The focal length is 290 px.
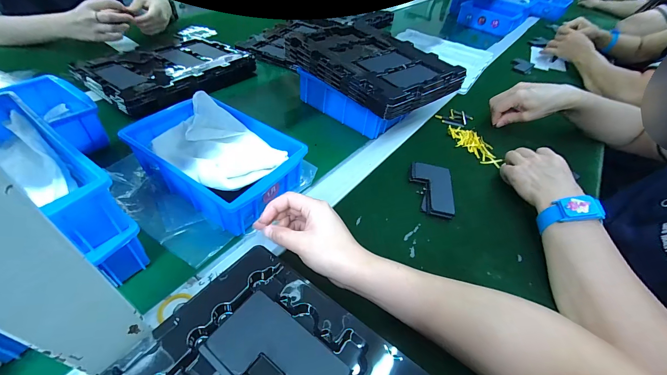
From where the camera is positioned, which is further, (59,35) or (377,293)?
(59,35)

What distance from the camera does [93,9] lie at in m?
0.574

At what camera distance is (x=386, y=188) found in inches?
16.85

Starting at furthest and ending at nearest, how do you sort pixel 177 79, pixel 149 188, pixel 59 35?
pixel 59 35 > pixel 177 79 > pixel 149 188

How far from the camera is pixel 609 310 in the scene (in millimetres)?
274

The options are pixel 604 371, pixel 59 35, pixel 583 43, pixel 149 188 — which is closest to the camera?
pixel 604 371

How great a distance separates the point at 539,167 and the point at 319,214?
31.6cm

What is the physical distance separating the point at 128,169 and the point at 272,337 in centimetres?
31.5

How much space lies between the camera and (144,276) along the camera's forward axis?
324 millimetres

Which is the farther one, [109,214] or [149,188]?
[149,188]

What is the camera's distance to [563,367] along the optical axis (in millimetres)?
217

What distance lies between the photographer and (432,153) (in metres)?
0.489

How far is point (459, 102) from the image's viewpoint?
63.2 centimetres

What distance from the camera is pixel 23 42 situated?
59.0 centimetres

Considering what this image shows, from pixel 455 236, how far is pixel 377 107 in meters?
0.216

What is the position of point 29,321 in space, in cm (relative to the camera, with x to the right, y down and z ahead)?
(-14.6, 6.4, 13.9)

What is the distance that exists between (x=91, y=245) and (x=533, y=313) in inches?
14.59

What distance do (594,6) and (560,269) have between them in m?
1.754

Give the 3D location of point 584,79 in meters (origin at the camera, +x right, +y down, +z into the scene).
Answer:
(0.658, -0.282, 0.760)

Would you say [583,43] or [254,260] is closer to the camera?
[254,260]

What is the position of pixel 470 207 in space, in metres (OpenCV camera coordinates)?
(0.195, 0.028, 0.413)

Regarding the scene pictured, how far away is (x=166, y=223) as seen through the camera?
341 millimetres

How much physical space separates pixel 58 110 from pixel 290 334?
492 mm
